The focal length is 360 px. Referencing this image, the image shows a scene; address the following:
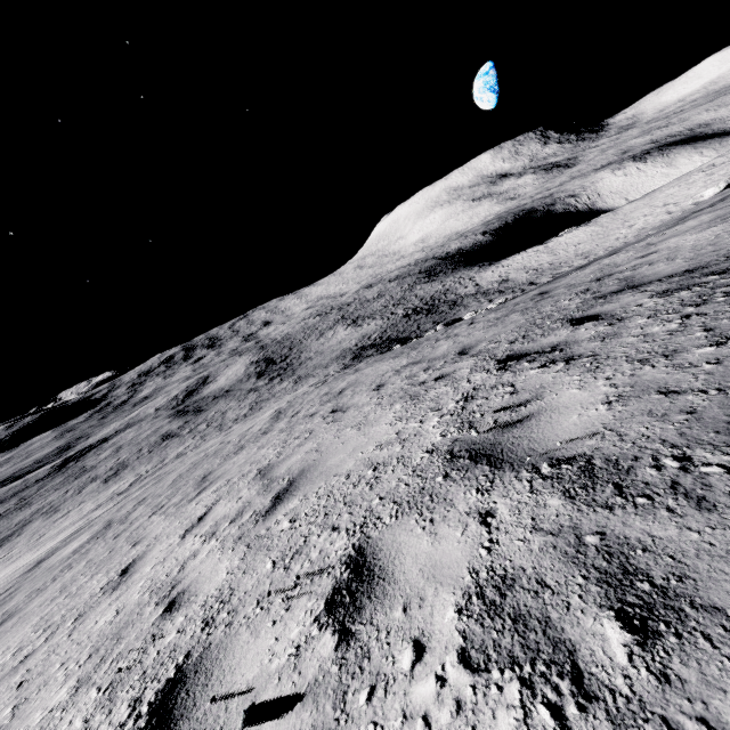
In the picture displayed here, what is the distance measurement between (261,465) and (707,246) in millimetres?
7513

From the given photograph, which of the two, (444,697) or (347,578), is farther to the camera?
(347,578)

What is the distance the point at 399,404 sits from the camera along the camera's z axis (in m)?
5.29

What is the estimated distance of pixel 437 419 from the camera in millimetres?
3686

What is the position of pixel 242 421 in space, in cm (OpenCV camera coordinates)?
(-1025, 472, 3052)

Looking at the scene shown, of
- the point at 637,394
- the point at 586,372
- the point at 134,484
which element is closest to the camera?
the point at 637,394

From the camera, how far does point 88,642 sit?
335cm

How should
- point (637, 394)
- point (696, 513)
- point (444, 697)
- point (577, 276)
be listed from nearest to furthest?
point (444, 697), point (696, 513), point (637, 394), point (577, 276)

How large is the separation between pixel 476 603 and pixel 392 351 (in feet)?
45.5

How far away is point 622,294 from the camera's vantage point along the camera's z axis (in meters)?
4.77

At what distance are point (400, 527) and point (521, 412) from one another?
129cm

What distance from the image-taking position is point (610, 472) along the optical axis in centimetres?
162

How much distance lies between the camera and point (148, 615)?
10.1ft

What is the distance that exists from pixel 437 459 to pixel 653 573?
5.49 ft

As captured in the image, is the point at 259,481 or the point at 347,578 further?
the point at 259,481

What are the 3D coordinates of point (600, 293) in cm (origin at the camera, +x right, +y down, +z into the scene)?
(356, -108, 552)

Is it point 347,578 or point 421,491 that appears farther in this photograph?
point 421,491

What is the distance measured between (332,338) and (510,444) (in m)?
64.7

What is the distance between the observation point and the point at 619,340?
124 inches

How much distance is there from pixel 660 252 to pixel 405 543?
750 centimetres

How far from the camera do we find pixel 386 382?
25.5 ft

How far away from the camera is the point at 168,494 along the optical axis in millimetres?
9773

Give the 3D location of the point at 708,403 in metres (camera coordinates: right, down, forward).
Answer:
(1.64, 0.18, 1.74)
